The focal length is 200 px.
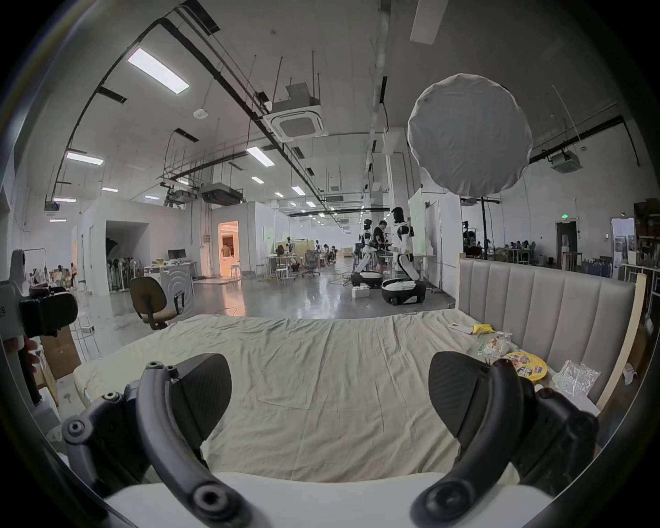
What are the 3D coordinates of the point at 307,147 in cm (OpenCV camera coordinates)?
(-90.7, -460.2, 683.4)

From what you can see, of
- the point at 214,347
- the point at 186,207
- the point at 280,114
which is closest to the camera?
the point at 214,347

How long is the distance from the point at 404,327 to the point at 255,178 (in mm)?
8527

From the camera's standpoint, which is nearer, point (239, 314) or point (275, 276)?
point (239, 314)

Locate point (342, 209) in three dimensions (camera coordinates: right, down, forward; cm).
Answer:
(49.5, -228.9, 796.2)

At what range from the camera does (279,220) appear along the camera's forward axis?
8.09 metres

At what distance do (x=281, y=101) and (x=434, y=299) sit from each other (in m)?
4.39

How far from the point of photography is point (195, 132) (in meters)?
4.56

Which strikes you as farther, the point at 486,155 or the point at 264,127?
the point at 264,127

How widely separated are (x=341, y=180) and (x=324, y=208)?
1628 mm

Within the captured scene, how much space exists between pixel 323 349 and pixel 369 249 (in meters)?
3.50

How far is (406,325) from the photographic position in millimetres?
1026

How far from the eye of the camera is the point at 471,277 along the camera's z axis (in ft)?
3.18

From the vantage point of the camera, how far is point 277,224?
26.459 ft

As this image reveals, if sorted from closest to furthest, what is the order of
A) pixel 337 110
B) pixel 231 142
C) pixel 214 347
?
pixel 214 347, pixel 337 110, pixel 231 142

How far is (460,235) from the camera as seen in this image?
241.6 centimetres

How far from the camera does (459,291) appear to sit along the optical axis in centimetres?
112.7

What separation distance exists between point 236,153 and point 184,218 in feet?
13.41

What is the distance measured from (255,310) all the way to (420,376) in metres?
3.15

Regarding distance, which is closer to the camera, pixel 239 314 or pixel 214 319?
pixel 214 319

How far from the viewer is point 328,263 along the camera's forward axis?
7337 millimetres

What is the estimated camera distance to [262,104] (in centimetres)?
411.7

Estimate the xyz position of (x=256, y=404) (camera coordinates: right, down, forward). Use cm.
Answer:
(-22.3, 42.5, 46.5)
